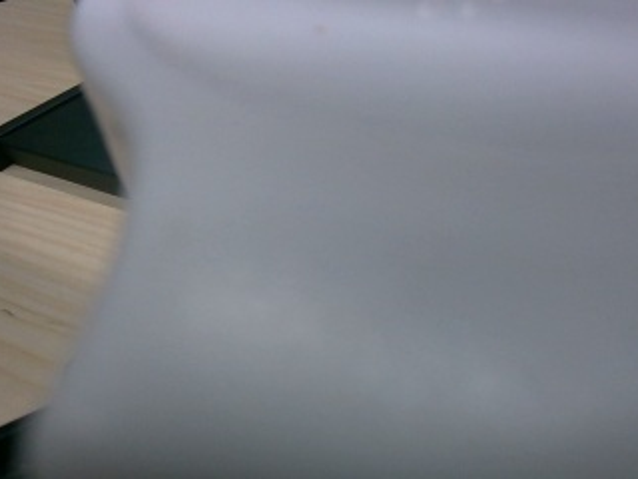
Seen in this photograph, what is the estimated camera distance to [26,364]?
13.9cm

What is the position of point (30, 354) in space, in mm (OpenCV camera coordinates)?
(-90, 36, 141)

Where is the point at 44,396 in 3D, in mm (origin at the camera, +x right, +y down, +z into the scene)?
(-66, 38, 109)

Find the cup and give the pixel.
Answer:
(443,260)

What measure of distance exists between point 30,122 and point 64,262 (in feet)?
0.335

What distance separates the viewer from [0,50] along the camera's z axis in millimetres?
330

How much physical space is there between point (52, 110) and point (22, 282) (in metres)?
0.115

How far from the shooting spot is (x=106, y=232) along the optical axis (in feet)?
0.589

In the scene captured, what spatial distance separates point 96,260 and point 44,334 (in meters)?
0.032

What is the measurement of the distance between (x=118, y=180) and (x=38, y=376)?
90mm

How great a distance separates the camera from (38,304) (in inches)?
6.09

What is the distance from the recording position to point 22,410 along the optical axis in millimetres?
111

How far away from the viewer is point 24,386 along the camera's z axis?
0.130 metres

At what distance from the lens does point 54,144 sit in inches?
8.32

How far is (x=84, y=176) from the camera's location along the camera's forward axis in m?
0.199
